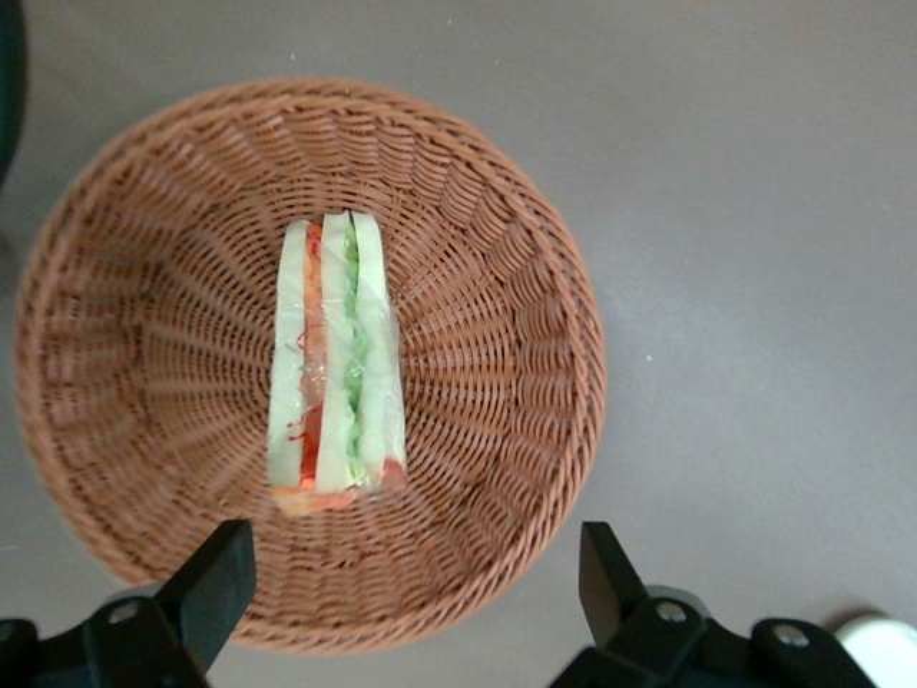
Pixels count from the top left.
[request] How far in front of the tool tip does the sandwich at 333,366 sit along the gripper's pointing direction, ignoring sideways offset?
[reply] 7 cm from the fingertips.
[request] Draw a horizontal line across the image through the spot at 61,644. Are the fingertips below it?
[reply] No.
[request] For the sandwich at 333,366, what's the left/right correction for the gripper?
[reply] 4 cm to the left or so.
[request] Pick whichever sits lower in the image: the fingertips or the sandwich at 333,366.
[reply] The fingertips are lower in the image.
